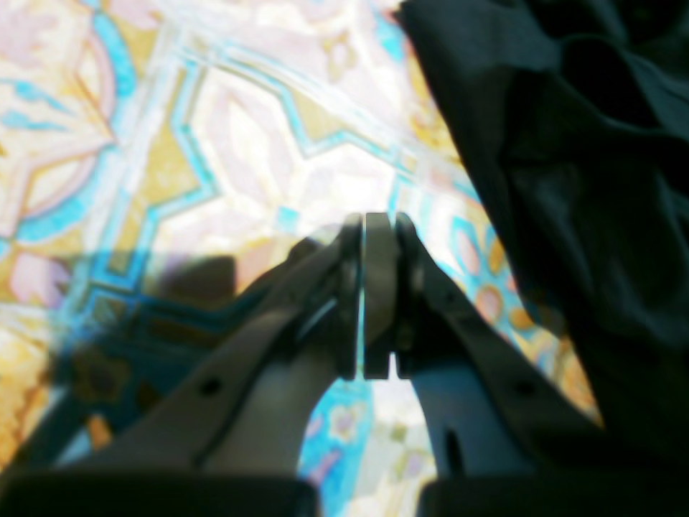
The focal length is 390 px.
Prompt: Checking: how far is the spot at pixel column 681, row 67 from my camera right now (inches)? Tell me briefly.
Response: Depth: 7.5 inches.

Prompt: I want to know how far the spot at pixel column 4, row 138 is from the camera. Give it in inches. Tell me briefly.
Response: I'd estimate 4.0 inches.

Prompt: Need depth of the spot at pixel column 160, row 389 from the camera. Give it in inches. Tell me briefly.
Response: Close to 4.5 inches.

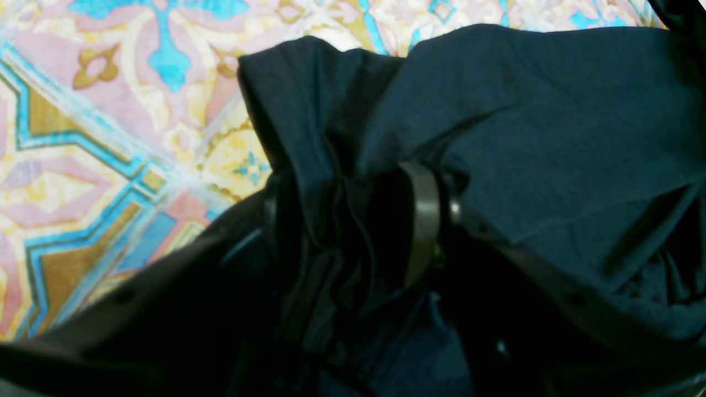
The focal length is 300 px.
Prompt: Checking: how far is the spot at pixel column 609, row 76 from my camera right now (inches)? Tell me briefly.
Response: Depth: 6.4 inches.

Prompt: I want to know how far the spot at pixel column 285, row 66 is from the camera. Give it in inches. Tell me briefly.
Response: I'd estimate 4.4 inches.

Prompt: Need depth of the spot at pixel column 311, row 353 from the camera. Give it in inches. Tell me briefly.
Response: Close to 4.0 inches.

